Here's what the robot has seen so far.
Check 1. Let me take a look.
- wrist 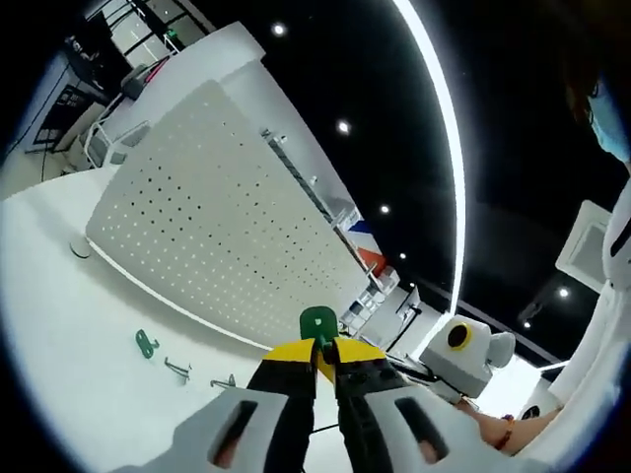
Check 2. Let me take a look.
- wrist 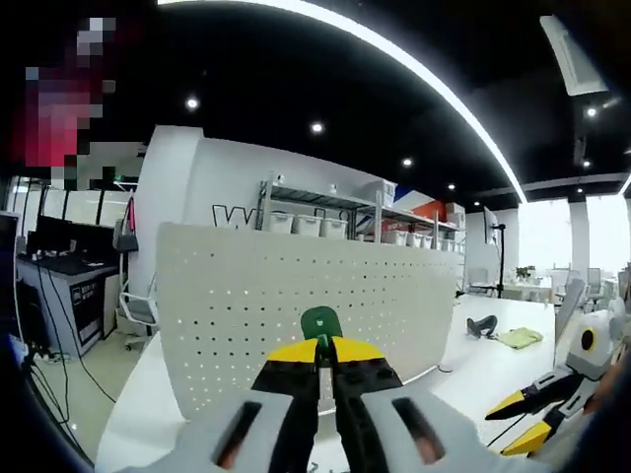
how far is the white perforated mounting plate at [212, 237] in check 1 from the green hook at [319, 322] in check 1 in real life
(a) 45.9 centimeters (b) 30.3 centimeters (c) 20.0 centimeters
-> (b) 30.3 centimeters
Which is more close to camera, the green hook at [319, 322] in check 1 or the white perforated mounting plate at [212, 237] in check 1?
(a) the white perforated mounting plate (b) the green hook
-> (b) the green hook
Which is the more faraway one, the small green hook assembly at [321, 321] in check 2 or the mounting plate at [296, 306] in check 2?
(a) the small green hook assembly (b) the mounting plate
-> (b) the mounting plate
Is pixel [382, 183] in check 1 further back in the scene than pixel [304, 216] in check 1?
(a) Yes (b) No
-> (a) Yes
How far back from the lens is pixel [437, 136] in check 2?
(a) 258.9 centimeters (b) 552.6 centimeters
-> (a) 258.9 centimeters
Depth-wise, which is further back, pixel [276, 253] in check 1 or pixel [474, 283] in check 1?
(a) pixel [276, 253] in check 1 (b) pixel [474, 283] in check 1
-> (b) pixel [474, 283] in check 1
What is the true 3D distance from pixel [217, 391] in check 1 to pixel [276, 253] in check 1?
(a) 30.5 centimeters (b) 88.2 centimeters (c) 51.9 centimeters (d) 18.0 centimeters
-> (a) 30.5 centimeters
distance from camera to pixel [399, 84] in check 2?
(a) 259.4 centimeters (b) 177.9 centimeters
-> (b) 177.9 centimeters
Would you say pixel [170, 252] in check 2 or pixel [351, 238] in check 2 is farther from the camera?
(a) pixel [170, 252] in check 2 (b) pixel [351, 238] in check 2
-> (b) pixel [351, 238] in check 2
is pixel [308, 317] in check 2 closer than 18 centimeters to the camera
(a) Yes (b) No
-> (a) Yes
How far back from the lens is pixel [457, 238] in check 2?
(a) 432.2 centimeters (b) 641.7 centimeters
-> (a) 432.2 centimeters
